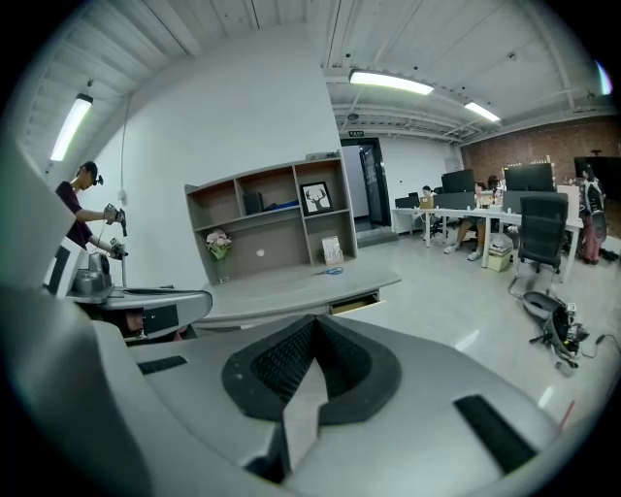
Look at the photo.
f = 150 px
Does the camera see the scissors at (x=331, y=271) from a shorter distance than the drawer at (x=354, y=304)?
no
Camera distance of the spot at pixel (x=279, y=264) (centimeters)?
approximately 91.0cm
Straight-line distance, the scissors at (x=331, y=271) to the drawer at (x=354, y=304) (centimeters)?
approximately 20.0cm
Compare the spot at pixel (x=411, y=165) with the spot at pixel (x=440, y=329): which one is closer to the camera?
the spot at pixel (x=440, y=329)
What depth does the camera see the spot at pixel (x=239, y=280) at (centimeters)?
approximately 78.5cm
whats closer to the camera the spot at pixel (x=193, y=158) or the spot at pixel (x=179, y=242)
the spot at pixel (x=193, y=158)
